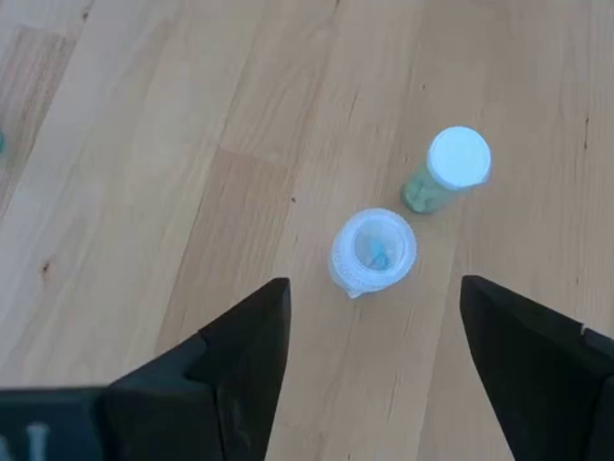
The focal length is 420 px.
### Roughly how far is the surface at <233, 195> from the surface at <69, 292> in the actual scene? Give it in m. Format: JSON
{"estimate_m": 0.096}

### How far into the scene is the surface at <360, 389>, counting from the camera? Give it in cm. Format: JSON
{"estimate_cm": 20.9}

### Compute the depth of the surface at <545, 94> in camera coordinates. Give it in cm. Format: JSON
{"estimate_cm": 23.8}

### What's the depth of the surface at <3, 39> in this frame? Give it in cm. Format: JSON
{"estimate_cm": 24.9}

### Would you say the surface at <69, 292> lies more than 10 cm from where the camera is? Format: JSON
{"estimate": true}

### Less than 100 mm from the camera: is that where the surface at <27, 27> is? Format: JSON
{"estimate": false}

